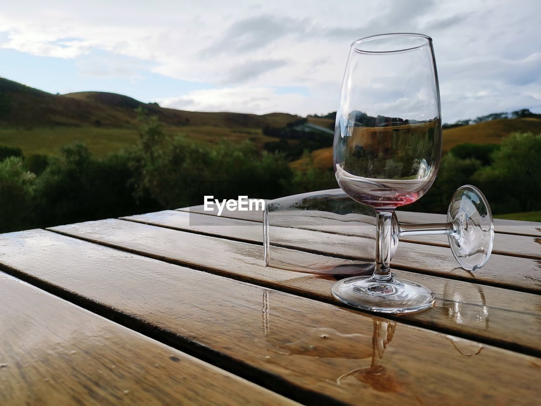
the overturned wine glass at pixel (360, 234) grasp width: 7.1 cm
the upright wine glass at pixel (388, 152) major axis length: 15.4 cm
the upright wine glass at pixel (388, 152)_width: 5.9 cm
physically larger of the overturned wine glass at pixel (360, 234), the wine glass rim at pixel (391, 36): The overturned wine glass
